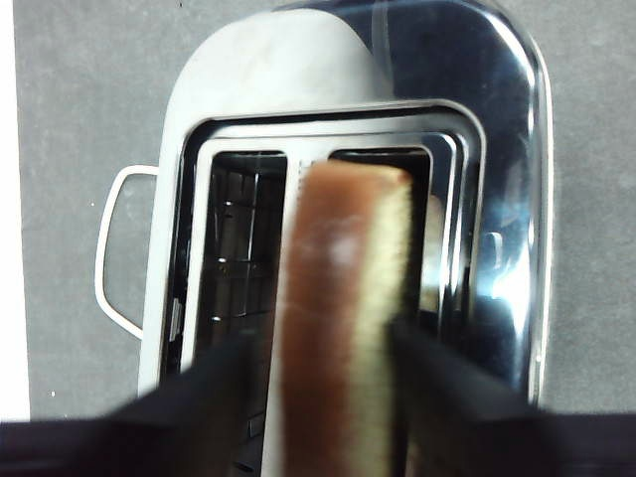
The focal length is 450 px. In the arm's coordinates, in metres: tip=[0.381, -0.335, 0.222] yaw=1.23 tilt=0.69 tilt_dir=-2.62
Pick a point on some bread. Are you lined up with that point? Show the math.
Bread: at (343, 298)
Where the gripper would land if lowered vertically: (325, 330)
Error right in the picture ≈ 0.005 m
Error up in the picture ≈ 0.009 m
Picture right, in the arm's axes = (cos(yaw), sin(yaw)) = (cos(1.23), sin(1.23)) = (0.334, 0.942)
Picture up, in the arm's axes = (-sin(yaw), cos(yaw)) = (-0.942, 0.334)
Move = error right · picture right + error up · picture up = 0.005 · (0.334, 0.942) + 0.009 · (-0.942, 0.334) = (-0.007, 0.008) m
New position = tip + move = (0.381, -0.335) + (-0.007, 0.008) = (0.374, -0.327) m
Distance to move = √((-0.007)² + 0.008²) = 0.011 m
Lined up (within 0.02 m)? 0.011 < 0.02, so yes
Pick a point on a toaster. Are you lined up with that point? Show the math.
Toaster: at (516, 199)
Where the gripper would land if lowered vertically: (325, 330)
Error right in the picture ≈ 0.049 m
Error up in the picture ≈ 0.038 m
Picture right, in the arm's axes = (cos(yaw), sin(yaw)) = (cos(1.23), sin(1.23)) = (0.334, 0.942)
Picture up, in the arm's axes = (-sin(yaw), cos(yaw)) = (-0.942, 0.334)
Move = error right · picture right + error up · picture up = 0.049 · (0.334, 0.942) + 0.038 · (-0.942, 0.334) = (-0.019, 0.059) m
New position = tip + move = (0.381, -0.335) + (-0.019, 0.059) = (0.362, -0.276) m
Distance to move = √((-0.019)² + 0.059²) = 0.062 m
Lined up (within 0.02 m)? 0.062 ≥ 0.02, so no
